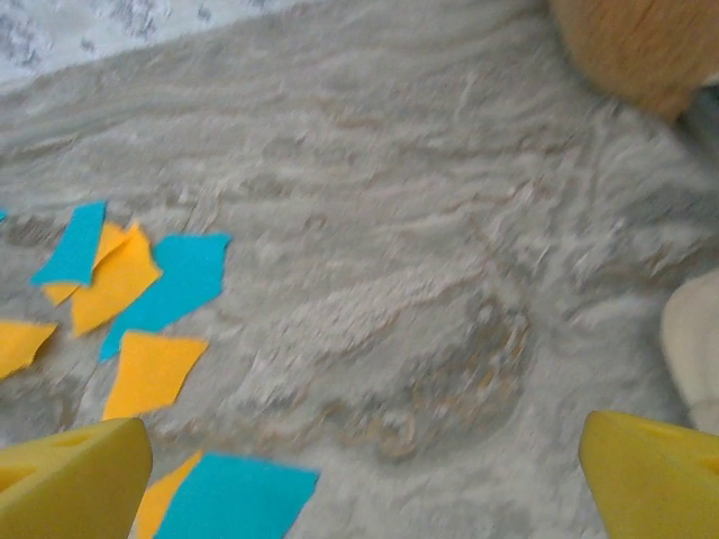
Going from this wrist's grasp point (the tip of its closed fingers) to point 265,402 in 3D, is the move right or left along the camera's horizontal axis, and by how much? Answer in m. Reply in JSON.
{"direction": "left", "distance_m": 0.051}

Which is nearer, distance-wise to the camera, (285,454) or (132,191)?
(285,454)

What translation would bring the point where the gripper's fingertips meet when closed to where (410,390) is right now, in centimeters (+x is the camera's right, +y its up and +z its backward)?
(2.4, -2.5, -12.7)

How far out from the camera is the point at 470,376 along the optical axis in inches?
8.63

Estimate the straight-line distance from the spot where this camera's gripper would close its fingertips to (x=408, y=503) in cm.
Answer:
12.5

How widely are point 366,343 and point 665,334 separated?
140 mm

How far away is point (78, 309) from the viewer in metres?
0.276

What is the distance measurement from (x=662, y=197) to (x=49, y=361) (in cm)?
37.6

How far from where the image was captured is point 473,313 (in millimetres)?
236

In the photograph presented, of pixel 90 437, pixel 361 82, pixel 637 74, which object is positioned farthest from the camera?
pixel 361 82

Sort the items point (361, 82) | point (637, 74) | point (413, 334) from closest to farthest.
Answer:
point (413, 334) → point (637, 74) → point (361, 82)

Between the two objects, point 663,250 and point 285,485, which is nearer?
point 285,485

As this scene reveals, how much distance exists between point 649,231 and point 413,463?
7.13 inches

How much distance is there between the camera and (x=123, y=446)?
8.6cm

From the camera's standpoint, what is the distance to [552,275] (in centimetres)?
23.9

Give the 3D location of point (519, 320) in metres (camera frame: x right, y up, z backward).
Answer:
(0.083, -0.027, -0.230)

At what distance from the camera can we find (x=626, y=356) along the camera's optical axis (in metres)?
0.212

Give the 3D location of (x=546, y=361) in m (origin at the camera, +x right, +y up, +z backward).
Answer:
(0.092, -0.045, -0.217)

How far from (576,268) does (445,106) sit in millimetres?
154

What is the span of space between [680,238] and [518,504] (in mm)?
168

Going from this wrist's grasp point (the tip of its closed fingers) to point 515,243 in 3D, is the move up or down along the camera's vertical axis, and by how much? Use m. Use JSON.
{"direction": "up", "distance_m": 0.051}

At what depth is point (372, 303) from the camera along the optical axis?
248mm

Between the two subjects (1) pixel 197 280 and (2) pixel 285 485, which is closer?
(2) pixel 285 485

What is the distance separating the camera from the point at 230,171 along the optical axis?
0.320 metres

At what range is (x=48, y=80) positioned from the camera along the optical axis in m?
0.422

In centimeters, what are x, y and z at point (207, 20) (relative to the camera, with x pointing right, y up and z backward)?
(-14.8, 24.0, -41.8)

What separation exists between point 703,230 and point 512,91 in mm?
154
